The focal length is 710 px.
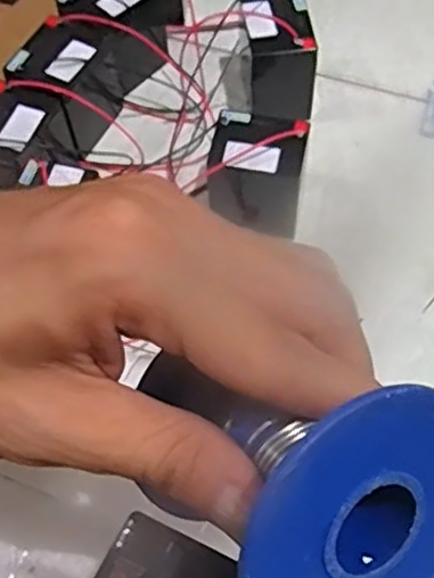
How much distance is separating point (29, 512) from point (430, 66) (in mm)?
738

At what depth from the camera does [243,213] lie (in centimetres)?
75.9

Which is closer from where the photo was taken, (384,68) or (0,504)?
(0,504)

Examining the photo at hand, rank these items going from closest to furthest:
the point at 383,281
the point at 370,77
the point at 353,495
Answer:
the point at 353,495, the point at 383,281, the point at 370,77

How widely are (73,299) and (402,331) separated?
1.881 ft

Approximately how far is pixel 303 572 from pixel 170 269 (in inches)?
2.68

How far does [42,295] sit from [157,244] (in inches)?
0.99

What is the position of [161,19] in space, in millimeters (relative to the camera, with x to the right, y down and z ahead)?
(-63, -308, 869)

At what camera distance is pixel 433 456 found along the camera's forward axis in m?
0.148

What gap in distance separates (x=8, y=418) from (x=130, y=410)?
2.6cm

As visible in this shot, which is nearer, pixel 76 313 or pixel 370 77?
pixel 76 313

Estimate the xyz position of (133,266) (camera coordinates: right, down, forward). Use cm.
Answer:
(-1.6, -0.4, 14.5)

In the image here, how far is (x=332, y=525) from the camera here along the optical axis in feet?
0.459

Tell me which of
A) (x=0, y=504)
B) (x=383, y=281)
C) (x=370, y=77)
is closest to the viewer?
(x=0, y=504)

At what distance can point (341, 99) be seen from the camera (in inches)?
33.00

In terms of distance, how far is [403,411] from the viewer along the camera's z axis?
0.141m

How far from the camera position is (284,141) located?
674 millimetres

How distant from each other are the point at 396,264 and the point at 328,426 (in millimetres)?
614

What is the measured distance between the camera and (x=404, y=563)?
154 millimetres

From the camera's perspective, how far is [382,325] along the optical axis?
683 mm

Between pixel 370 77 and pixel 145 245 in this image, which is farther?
pixel 370 77

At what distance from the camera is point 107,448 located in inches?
6.14

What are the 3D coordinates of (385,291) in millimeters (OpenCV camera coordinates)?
(168, 3, 704)
